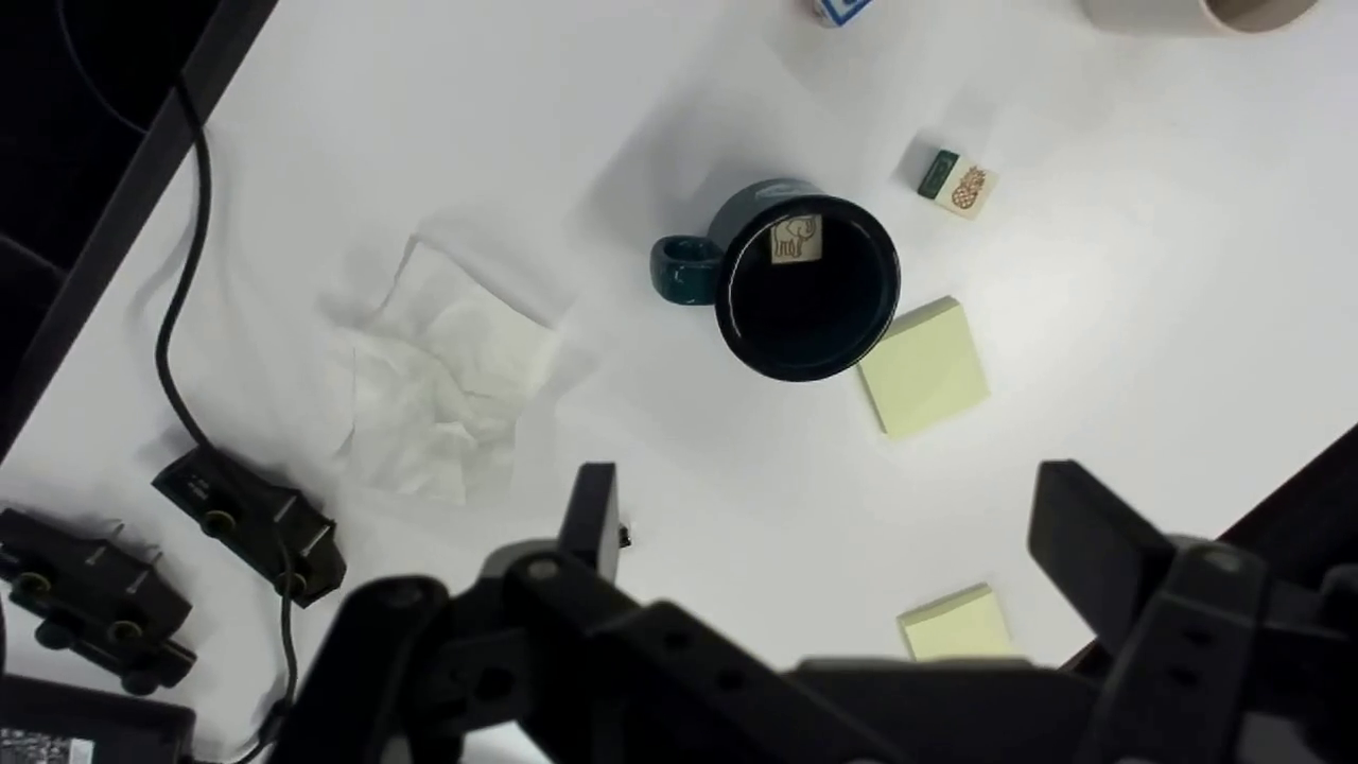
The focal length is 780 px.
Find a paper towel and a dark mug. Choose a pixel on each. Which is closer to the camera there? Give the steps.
Paper towel: at (441, 383), depth ~ 52.5 cm
Dark mug: at (814, 288), depth ~ 47.3 cm
Compare the depths: 47.3 < 52.5
Answer: dark mug
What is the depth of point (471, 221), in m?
0.482
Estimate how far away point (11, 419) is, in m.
0.514
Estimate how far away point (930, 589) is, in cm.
64.2
